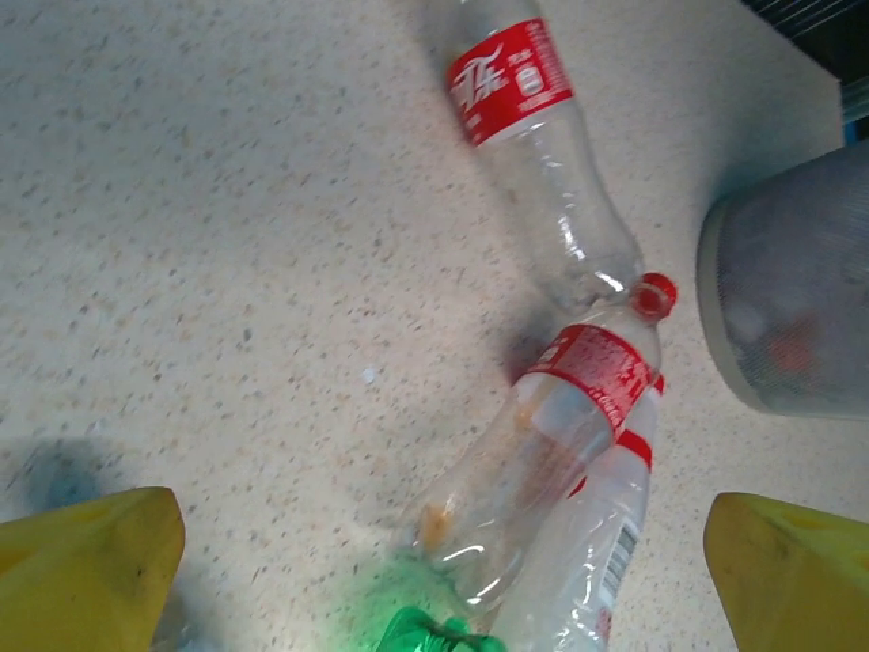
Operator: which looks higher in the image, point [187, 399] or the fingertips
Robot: point [187, 399]
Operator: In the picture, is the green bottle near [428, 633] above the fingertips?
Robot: no
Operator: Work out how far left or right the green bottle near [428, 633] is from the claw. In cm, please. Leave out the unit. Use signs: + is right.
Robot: -0.5
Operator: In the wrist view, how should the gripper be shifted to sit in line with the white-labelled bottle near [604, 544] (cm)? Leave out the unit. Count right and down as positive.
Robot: (+8.5, +15.2)
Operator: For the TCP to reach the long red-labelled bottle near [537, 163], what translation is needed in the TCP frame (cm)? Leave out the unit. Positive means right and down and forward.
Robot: (+5.3, -1.8, +24.3)
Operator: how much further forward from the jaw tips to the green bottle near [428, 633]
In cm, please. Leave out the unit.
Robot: 7.7
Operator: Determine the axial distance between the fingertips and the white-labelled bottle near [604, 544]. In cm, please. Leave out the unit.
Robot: 12.6
